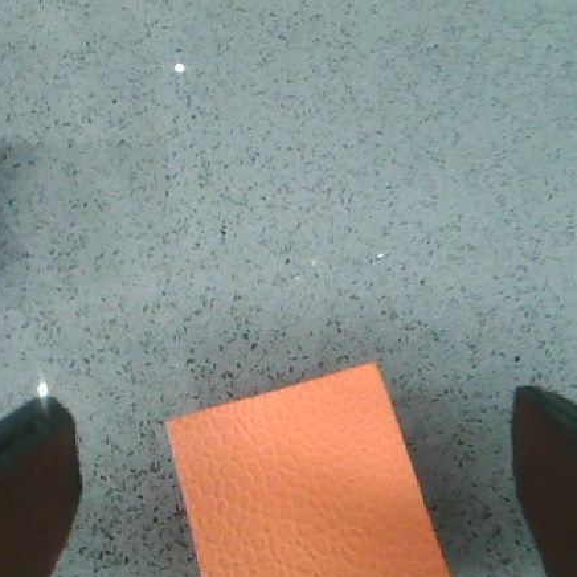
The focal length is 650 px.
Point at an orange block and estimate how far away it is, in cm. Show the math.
Position in the image: (315, 541)
Edges: (195, 541), (416, 479)
Apparent span = sqrt((416 - 195)^2 + (541 - 479)^2) = 230 px
Real span: about 5.6 cm
Depth = focal length * real span / apparent span = 650 * 5.6 / 230 = 15.8 cm
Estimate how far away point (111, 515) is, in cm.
21.7
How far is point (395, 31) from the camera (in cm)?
31.4
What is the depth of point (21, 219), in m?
0.260
